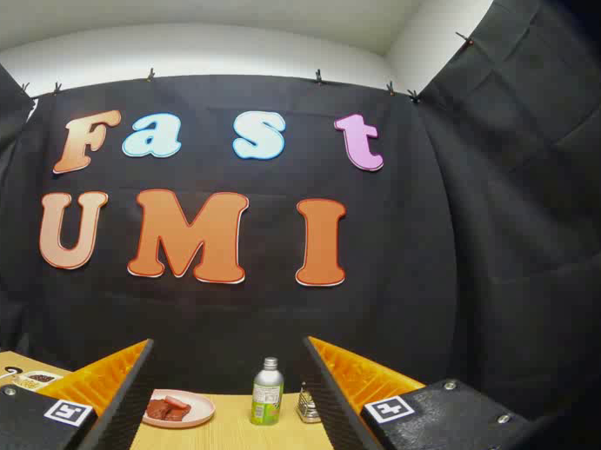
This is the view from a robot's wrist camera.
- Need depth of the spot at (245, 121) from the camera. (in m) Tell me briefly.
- It's about 1.03 meters away.
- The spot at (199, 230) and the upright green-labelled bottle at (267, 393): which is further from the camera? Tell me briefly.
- That's the spot at (199, 230).
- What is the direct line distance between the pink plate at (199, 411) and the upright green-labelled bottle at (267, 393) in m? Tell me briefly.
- Around 0.20 meters.
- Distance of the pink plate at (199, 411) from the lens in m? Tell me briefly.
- About 0.49 meters from the camera.
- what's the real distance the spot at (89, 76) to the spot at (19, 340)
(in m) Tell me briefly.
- Best guess: 1.72 meters.
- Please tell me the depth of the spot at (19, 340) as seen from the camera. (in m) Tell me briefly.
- 0.62 meters or so.
